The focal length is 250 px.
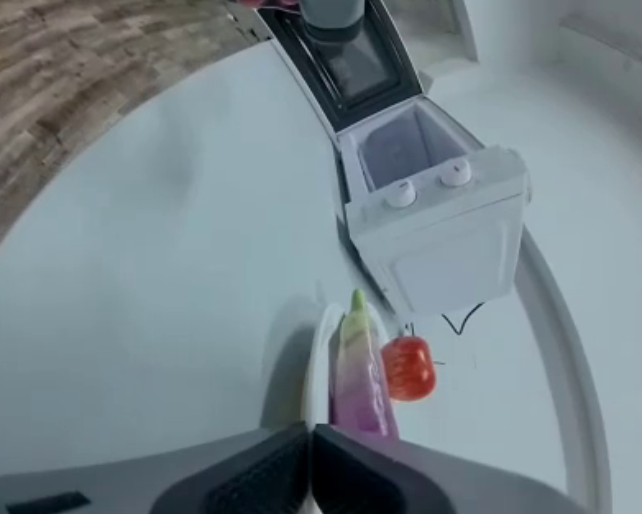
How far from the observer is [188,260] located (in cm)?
10.9

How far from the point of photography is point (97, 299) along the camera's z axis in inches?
2.56

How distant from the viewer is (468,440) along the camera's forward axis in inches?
34.74

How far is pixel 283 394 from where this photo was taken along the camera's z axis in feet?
0.427

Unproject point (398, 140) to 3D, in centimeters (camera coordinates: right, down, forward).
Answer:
(20.7, -32.2, 65.4)

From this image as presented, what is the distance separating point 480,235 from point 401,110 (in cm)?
41.0

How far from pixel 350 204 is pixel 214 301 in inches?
11.78

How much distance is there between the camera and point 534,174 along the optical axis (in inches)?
51.97

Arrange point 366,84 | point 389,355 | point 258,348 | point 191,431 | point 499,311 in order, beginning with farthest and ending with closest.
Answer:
point 499,311, point 366,84, point 389,355, point 258,348, point 191,431

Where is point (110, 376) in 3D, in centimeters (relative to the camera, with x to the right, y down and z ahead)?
(-6.8, 3.5, 5.8)

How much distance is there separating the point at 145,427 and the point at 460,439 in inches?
54.48

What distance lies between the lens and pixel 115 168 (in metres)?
0.088

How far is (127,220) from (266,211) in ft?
0.388

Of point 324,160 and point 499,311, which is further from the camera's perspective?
point 499,311

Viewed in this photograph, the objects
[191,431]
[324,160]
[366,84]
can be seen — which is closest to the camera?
[191,431]

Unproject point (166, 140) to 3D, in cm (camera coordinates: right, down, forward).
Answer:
(-8.4, -6.7, 12.2)

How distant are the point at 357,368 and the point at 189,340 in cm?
9.8

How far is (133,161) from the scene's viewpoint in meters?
0.098

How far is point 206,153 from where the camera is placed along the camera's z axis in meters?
0.152

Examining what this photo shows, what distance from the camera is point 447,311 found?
1.610 feet

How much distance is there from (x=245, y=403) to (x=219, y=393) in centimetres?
1.8

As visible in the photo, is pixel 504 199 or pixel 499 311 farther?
pixel 499 311

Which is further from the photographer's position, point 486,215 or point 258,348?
point 486,215
